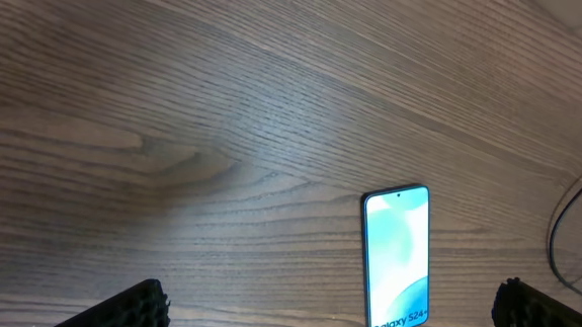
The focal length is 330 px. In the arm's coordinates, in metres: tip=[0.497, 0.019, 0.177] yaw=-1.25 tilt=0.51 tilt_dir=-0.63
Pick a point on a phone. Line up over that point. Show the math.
Phone: pixel (395, 207)
Going straight down, the gripper lands at: (226, 189)
Offset right in the image ≈ 0.154 m
Offset up in the image ≈ -0.026 m
Image right, in the arm's axes = (cos(yaw), sin(yaw)) = (cos(-1.25), sin(-1.25)) = (0.315, -0.949)
Image up, in the arm's axes = (-sin(yaw), cos(yaw)) = (0.949, 0.315)
Move = offset right × image right + offset up × image up = 0.154 × (0.315, -0.949) + (-0.026) × (0.949, 0.315) = (0.024, -0.154) m
New position = tip + move = (0.497, 0.019) + (0.024, -0.154) = (0.521, -0.135) m
Distance to move = √(0.024² + (-0.154)²) = 0.156 m
Already lined up (within 0.02 m)? 0.156 ≥ 0.02, so no
